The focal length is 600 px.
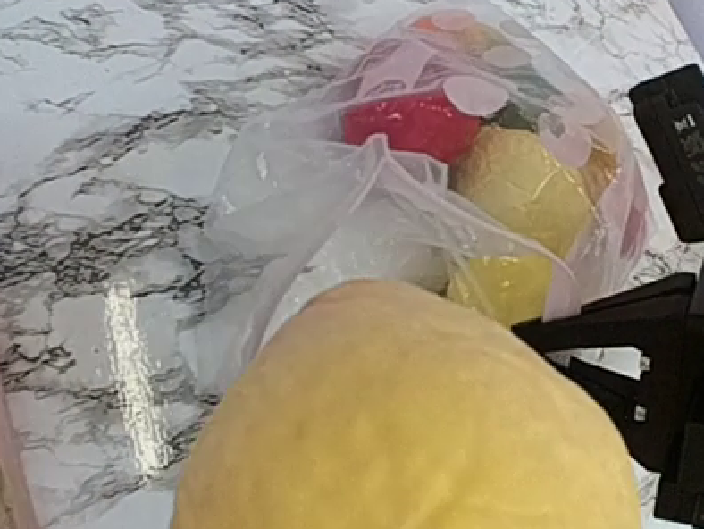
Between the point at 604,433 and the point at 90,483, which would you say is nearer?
the point at 604,433

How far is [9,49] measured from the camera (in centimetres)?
27.9

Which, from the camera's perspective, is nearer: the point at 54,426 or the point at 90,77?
the point at 54,426

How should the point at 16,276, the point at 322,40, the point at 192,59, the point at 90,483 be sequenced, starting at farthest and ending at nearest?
the point at 322,40 > the point at 192,59 > the point at 16,276 > the point at 90,483

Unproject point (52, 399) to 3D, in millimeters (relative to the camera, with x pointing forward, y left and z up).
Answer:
(227, 125, -54)

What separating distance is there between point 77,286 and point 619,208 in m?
0.24

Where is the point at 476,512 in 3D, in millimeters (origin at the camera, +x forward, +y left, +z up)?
(61, -13, -27)

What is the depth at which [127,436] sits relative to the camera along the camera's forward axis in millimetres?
233

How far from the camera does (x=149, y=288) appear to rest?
0.861ft

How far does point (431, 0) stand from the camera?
0.43 m

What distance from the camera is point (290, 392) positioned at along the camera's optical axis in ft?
0.24

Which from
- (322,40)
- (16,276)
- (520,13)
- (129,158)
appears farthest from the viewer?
(520,13)

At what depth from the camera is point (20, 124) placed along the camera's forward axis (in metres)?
0.27

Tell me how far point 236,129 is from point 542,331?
0.620 ft

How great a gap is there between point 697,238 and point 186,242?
0.22 meters

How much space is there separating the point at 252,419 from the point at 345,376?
0.042 ft

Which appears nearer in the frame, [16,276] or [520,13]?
[16,276]

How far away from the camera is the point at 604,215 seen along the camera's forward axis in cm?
23.5

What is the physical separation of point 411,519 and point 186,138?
27.2 centimetres

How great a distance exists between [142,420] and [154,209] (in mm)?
99

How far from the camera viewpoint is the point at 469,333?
82mm

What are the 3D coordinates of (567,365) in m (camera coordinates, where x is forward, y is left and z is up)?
(0.232, -0.087, -0.041)

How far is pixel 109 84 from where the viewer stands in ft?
0.97
